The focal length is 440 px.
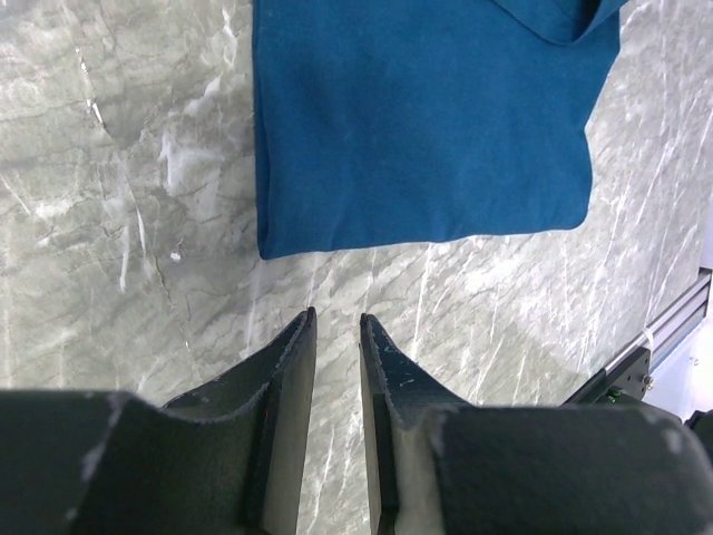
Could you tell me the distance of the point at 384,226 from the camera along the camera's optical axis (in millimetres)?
212

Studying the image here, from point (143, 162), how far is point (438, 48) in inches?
5.42

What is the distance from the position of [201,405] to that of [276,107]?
0.427ft

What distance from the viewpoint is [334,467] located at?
52 millimetres

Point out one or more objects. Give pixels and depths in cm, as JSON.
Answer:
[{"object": "marble table", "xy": [113, 223], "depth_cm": 15.5}]

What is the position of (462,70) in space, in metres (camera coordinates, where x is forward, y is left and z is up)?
(0.210, -0.052, 0.097)

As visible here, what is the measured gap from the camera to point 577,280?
0.365 metres

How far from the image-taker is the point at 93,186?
0.148 metres

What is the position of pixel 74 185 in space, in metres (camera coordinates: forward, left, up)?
(0.145, 0.094, 0.029)

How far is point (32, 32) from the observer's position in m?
0.131

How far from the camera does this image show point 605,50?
267 millimetres

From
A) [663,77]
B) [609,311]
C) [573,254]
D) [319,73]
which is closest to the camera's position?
[319,73]

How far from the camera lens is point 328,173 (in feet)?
0.616

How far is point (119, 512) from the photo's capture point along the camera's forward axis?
3.0 centimetres

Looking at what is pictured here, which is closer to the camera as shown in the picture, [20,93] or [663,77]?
[20,93]

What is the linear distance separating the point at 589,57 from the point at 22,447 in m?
0.321

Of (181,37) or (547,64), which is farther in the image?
(547,64)

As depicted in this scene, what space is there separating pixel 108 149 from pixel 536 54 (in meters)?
0.229
